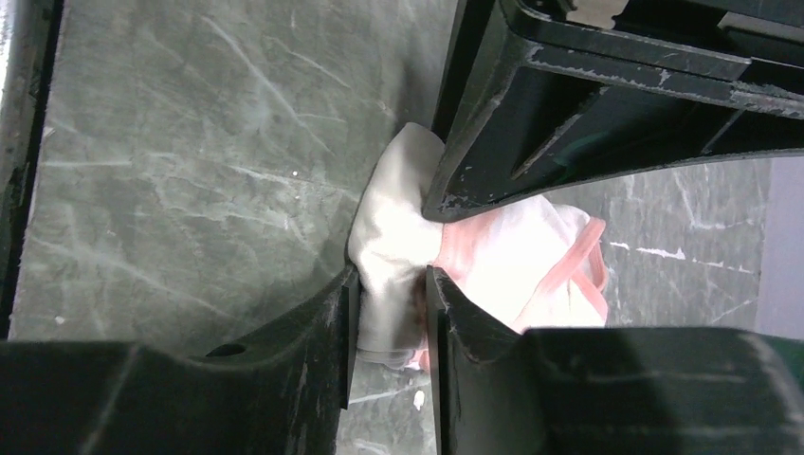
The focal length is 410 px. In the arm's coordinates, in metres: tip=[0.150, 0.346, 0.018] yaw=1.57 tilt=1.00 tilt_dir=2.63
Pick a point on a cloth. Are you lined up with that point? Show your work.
Cloth: at (393, 246)
Where the gripper would land, going straight down: (391, 276)
Gap right in the picture ≈ 0.001 m
Gap up in the picture ≈ 0.011 m
Picture right, in the arm's axes = (cos(yaw), sin(yaw)) = (cos(1.57), sin(1.57)) = (0.001, 1.000)
Picture up, in the arm's axes = (-sin(yaw), cos(yaw)) = (-1.000, 0.001)
Move = gap right * picture right + gap up * picture up = 0.001 * (0.001, 1.000) + 0.011 * (-1.000, 0.001) = (-0.011, 0.001) m
Goal = tip + move = (0.150, 0.346) + (-0.011, 0.001) = (0.139, 0.347) m
Length of the move = sqrt((-0.011)^2 + 0.001^2) = 0.011 m
Lined up (within 0.02 m)? 0.011 < 0.02, so yes
